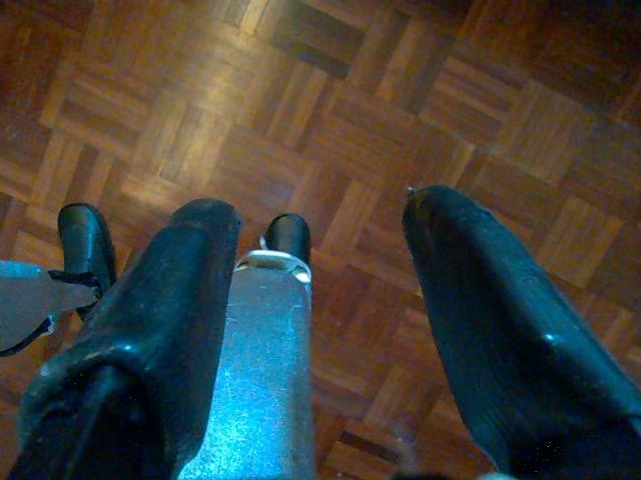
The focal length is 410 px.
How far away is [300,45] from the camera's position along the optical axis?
60.2 cm

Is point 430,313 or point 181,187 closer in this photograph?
point 430,313

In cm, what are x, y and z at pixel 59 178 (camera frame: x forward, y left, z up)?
(64.4, 41.4, 9.5)

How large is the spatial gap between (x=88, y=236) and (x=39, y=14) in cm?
34.5

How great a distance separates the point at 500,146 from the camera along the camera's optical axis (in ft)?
2.070

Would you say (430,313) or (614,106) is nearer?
(430,313)

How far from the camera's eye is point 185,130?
24.67 inches

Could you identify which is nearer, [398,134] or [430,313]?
[430,313]

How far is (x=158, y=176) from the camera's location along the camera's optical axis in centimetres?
64.0

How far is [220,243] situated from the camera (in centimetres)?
7.9

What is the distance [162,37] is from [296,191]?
30.5 centimetres

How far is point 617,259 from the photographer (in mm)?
667

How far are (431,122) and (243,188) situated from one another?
312 mm

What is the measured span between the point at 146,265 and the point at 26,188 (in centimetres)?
73.9

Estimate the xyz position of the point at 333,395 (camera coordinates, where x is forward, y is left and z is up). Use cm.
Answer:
(71.1, -2.7, -27.9)

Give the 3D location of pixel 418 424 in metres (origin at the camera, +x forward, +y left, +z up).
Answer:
(0.716, -0.179, -0.334)

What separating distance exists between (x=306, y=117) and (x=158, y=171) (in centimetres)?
25.0

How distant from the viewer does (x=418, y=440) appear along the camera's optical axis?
0.724 metres

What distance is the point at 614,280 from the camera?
2.215 ft

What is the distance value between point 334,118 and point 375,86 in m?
0.078

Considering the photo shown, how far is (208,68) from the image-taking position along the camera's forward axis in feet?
1.995
